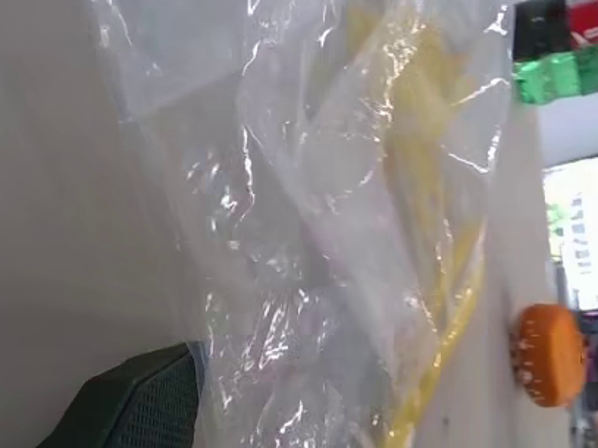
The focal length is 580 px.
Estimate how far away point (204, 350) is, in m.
0.100
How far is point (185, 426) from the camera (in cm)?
9.0
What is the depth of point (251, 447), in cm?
11.0
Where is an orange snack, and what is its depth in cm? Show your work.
Location: (547, 341)
Endpoints: (548, 304), (548, 406)
Apparent span = 406 − 304 = 102 px
Actual span ≈ 7.6 cm
Depth = focal length × actual span / apparent span = 580 × 7.6 / 102 = 43.2 cm
